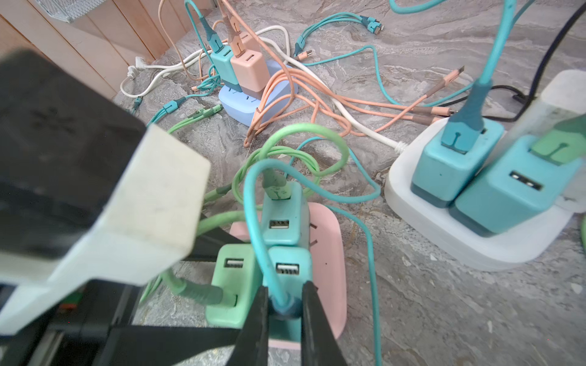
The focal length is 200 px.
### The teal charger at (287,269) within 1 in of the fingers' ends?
Yes

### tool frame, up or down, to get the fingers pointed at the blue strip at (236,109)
up

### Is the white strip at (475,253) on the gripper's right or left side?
right

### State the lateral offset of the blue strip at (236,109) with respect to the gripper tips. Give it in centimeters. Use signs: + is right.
-5

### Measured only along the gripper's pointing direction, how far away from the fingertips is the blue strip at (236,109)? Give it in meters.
0.22

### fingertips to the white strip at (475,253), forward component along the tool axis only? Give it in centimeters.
3

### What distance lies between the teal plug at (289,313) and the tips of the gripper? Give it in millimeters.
10

